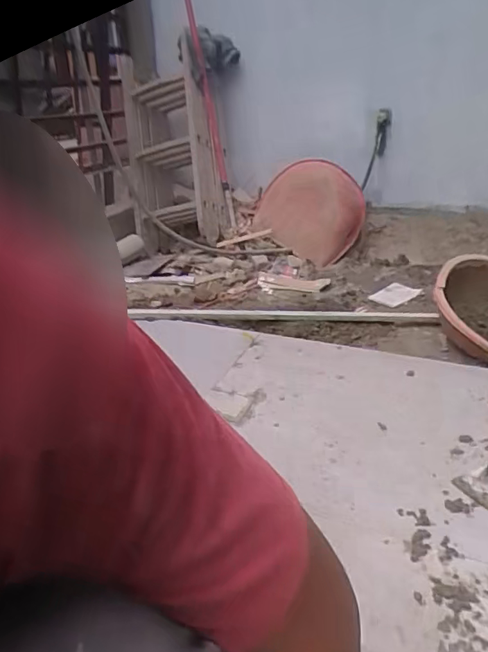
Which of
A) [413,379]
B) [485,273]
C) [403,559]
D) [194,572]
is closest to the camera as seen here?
[194,572]

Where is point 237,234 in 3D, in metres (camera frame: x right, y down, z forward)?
(-0.022, -0.333, 1.829)

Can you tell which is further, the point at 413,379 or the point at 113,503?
the point at 413,379

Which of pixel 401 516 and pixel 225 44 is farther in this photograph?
pixel 225 44

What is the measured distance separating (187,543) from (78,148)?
72.76 inches

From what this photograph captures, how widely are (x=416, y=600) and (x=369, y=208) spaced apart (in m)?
1.652

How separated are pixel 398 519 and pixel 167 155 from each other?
1.449m

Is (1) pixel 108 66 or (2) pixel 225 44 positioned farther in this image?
(1) pixel 108 66

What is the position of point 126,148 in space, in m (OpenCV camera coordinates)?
(-0.434, -0.655, 1.860)

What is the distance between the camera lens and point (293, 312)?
145.4cm

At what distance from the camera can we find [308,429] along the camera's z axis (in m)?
0.978

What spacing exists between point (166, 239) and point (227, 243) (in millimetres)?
226

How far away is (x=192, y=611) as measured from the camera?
20.8cm

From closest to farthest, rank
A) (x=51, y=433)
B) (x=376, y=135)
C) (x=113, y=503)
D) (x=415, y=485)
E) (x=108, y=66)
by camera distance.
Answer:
(x=51, y=433) → (x=113, y=503) → (x=415, y=485) → (x=108, y=66) → (x=376, y=135)

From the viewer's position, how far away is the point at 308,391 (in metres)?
1.095

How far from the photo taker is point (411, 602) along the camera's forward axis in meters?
0.657

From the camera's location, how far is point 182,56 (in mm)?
1647

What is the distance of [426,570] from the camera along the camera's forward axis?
2.289 ft

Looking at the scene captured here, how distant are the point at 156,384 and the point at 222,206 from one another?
5.587 feet

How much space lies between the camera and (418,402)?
106.9cm

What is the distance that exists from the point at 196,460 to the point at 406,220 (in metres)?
2.021

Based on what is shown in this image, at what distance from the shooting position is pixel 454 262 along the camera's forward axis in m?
1.421

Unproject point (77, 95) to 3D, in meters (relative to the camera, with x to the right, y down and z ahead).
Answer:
(-0.547, -0.756, 1.649)
